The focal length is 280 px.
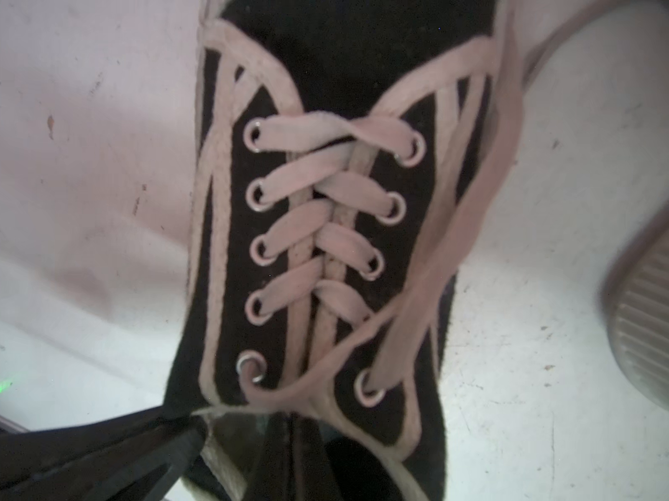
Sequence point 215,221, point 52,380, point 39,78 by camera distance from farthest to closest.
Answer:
point 52,380, point 39,78, point 215,221

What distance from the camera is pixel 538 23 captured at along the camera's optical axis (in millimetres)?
106

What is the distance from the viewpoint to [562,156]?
11.9 cm

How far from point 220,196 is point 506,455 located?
0.634 feet

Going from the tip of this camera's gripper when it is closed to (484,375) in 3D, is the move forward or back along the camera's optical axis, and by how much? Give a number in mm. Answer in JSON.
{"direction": "forward", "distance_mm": 58}

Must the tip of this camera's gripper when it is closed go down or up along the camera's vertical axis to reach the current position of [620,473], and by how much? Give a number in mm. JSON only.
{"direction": "down", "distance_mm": 54}

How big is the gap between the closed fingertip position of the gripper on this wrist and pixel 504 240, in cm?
10.6

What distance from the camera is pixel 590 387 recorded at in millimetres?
150

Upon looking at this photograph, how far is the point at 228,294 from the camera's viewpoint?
0.272 ft

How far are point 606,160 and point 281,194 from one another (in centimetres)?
12.2

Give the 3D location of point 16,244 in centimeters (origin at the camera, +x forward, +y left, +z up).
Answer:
(14.4, 19.1, 0.4)

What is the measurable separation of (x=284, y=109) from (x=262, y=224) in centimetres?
3.1

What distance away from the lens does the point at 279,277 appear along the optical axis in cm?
8.2

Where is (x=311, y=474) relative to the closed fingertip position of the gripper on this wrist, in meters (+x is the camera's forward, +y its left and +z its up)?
(-0.032, -0.007, 0.004)

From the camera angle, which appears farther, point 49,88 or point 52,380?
point 52,380

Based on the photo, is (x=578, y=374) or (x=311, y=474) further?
(x=578, y=374)

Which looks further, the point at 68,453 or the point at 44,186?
the point at 44,186

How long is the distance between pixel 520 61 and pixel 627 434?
16.9cm

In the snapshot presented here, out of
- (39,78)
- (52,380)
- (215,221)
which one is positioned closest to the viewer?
(215,221)

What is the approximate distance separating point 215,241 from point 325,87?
5.3 centimetres

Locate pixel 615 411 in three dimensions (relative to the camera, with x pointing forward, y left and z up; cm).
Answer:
(15.3, -13.1, -7.1)

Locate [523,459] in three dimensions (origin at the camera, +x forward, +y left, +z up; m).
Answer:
(0.166, -0.099, -0.104)

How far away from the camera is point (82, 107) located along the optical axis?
12.0 centimetres

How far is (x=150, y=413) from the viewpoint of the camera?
0.09 meters

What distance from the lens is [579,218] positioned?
12.6 centimetres

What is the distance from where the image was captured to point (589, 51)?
4.29 inches

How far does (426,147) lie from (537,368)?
126mm
